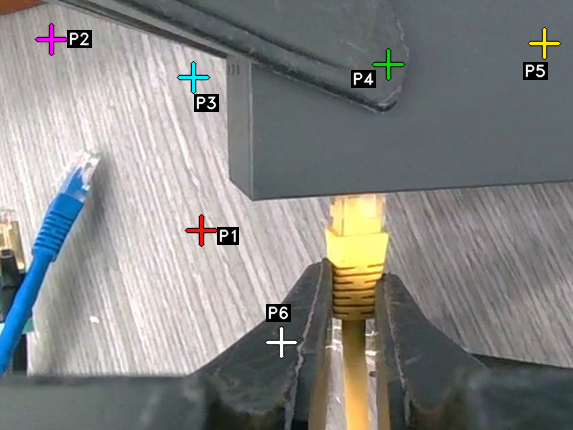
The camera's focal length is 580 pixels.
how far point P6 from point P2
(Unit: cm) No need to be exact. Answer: 22
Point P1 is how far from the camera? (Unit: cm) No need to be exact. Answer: 22
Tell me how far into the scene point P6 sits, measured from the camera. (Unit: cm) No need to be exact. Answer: 10
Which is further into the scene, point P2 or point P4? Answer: point P2
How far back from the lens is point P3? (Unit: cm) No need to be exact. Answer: 24
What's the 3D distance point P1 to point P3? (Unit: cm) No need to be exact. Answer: 6
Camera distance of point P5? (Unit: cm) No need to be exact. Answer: 12
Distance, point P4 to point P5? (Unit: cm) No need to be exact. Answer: 4
